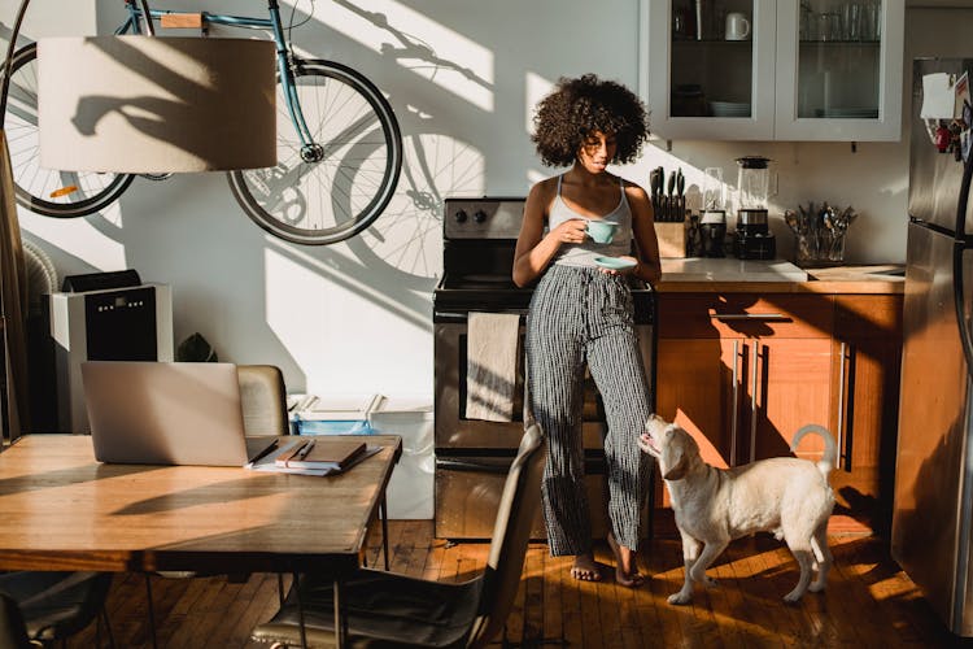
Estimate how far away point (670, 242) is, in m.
4.594
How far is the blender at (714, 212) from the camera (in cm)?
465.2
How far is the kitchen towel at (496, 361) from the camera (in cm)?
404.3
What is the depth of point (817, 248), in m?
4.625
